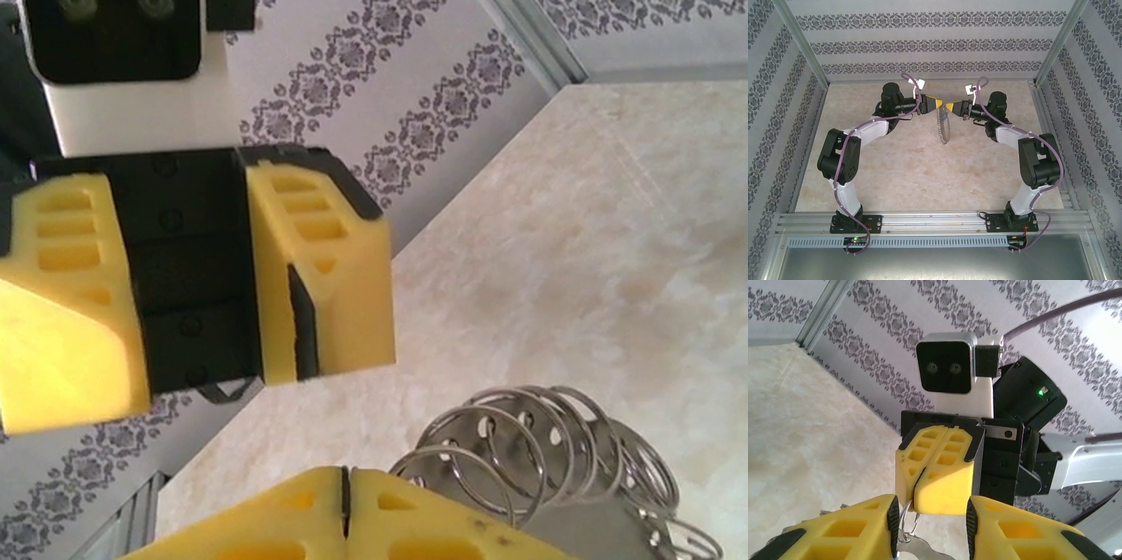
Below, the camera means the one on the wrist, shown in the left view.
The distance from the camera to pixel (414,286) is 67 centimeters.
Depth-wise, of pixel (247,483) and pixel (475,65), the nearer is pixel (247,483).
Checking pixel (720,277) against pixel (272,11), the farther from the camera turns out to be pixel (272,11).
